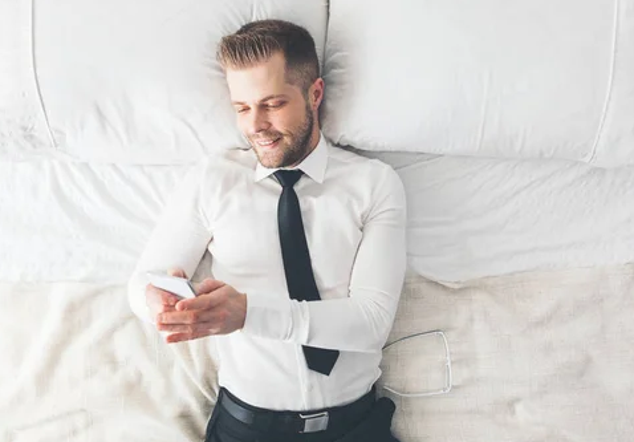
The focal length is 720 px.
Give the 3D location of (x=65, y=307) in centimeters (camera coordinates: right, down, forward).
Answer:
(-64, 22, 182)

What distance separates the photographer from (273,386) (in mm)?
1697

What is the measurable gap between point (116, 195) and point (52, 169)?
0.61ft

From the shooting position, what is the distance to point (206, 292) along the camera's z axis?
1.49 meters

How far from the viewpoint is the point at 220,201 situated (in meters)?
1.72

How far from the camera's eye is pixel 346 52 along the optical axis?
1766 millimetres

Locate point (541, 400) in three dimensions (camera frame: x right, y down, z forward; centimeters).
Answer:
(58, 46, 186)

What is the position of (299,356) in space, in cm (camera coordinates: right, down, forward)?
(-4, 32, 168)

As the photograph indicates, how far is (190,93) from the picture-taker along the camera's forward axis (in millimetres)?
1730

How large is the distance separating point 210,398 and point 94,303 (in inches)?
15.1

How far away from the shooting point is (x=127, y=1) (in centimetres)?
170

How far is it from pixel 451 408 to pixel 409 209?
520mm

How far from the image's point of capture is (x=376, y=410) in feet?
5.78

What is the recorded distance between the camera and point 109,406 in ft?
5.87

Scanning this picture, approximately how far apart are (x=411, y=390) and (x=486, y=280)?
35 cm

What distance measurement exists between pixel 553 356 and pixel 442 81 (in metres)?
0.77

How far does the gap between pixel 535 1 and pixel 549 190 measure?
1.60 feet

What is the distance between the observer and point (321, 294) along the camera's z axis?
1.71 m
